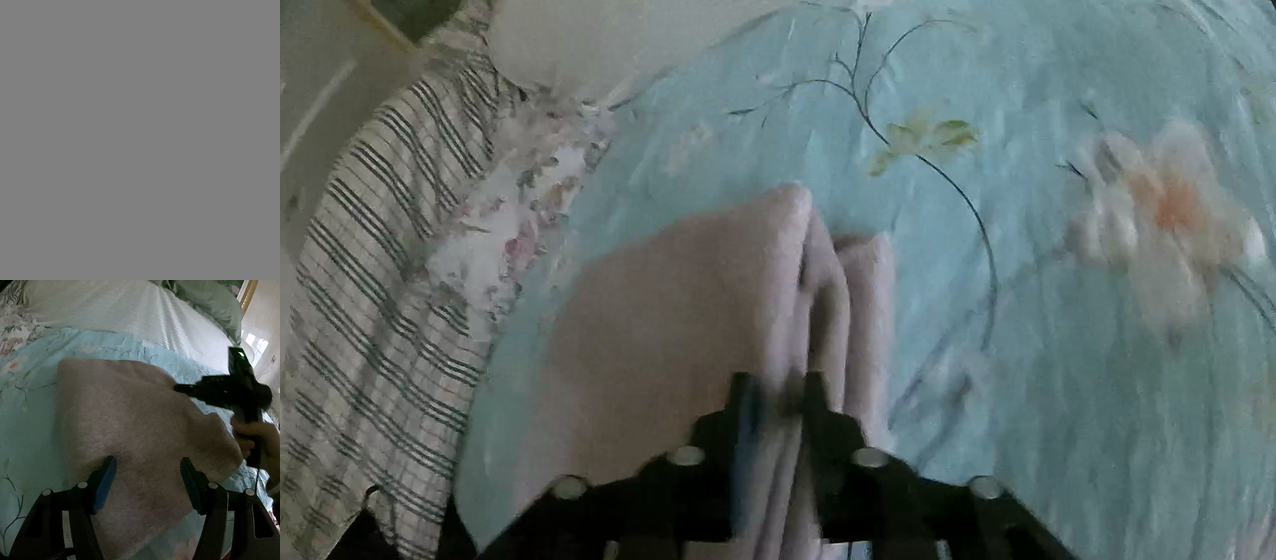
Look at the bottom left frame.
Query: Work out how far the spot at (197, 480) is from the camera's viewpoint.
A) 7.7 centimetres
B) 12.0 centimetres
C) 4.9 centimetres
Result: A
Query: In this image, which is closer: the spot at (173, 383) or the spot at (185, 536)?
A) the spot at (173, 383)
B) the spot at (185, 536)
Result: B
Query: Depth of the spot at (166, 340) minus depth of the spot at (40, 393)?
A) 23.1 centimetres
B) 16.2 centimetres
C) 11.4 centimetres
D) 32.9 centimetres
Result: D
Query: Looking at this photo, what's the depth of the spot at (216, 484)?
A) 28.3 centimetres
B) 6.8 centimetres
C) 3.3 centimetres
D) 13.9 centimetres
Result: B
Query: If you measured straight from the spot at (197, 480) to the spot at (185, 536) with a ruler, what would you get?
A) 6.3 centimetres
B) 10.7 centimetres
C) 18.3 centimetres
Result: B
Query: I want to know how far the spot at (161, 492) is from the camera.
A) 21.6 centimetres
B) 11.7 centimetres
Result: B
